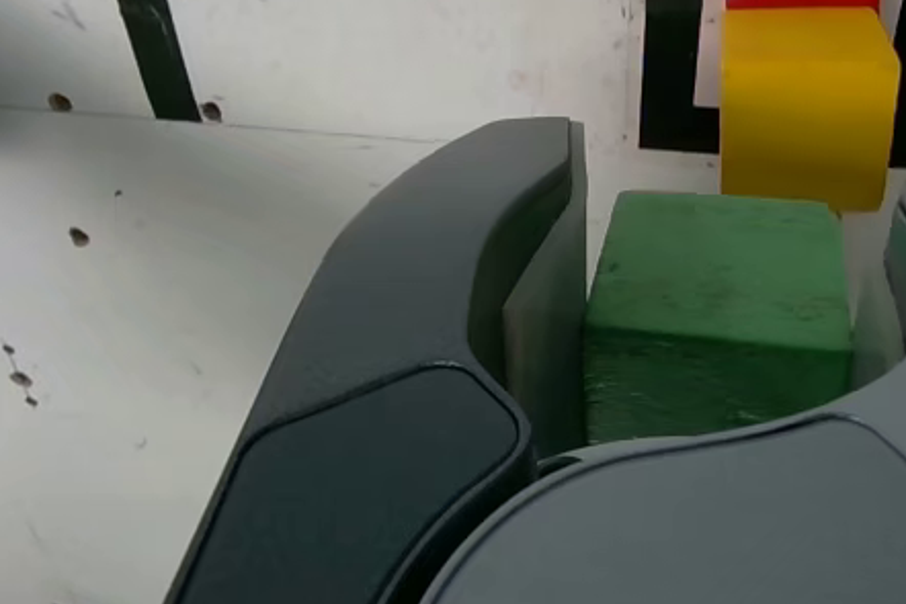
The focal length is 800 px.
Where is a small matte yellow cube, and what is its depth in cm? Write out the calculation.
Location: (808, 74)
Edges: (722, 105), (894, 110)
Size in the image = √((894 − 722)² + (110 − 105)²) = 172 px
True size ≈ 3.9 cm
Distance from the camera = focal length × true size / size in the image = 800 × 3.9 / 172 = 18.1 cm
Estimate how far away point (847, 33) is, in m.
0.195
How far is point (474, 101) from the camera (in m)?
0.287
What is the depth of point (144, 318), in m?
0.377
